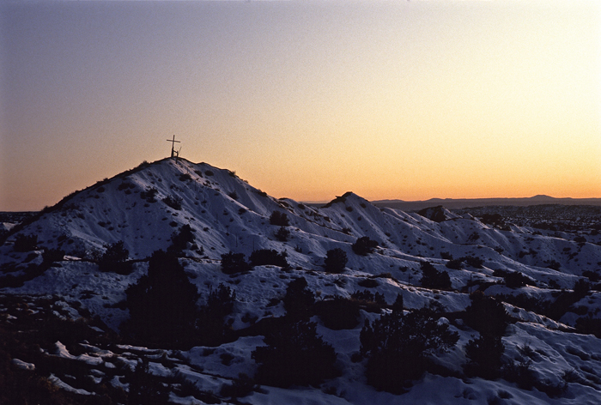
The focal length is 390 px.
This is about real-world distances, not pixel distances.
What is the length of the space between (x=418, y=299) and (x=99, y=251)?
95.1 feet

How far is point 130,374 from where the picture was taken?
9203 millimetres

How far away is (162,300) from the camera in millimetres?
19703

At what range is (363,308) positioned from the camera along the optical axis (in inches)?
659

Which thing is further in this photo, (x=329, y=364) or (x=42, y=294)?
(x=42, y=294)

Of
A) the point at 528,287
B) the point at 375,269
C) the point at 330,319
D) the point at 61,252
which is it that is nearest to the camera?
the point at 330,319

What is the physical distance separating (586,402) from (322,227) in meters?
53.0

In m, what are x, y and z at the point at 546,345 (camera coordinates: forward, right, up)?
(15.17, 9.64, -5.60)

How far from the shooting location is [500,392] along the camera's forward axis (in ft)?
37.1

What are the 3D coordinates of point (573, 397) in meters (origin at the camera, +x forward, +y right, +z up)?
(11.60, 8.20, -5.86)

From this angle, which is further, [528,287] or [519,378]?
[528,287]

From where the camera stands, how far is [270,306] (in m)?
23.5

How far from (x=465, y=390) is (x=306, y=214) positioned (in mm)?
61599

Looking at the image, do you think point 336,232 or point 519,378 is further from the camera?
point 336,232

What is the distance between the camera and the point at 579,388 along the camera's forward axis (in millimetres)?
12047

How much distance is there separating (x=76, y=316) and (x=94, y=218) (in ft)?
92.5

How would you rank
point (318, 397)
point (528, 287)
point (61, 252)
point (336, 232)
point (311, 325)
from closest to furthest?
point (318, 397)
point (311, 325)
point (61, 252)
point (528, 287)
point (336, 232)

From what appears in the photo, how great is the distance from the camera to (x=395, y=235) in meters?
75.2

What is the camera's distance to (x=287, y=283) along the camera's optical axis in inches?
1084

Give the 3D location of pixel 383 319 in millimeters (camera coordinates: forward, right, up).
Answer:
(13281, 2843, -4022)

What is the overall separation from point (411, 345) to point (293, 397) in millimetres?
4339

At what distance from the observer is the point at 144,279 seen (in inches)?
861

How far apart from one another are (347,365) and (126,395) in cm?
679
